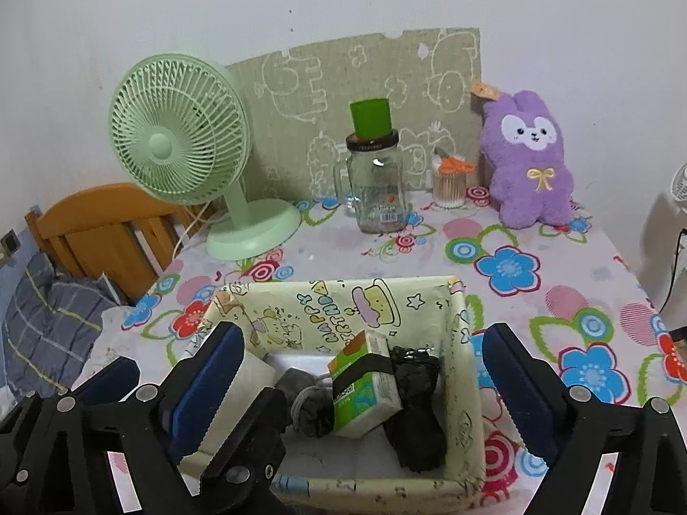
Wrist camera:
Which would turn out longer in real life, the green lid or the purple plush rabbit? The purple plush rabbit
To get to the pale yellow cartoon-print fabric bin at pixel column 421, row 312, does the green lid need to travel up or down in the frame? Down
Up or down in the image: which way must the purple plush rabbit move to reach the pale yellow cartoon-print fabric bin at pixel column 421, row 312? Down
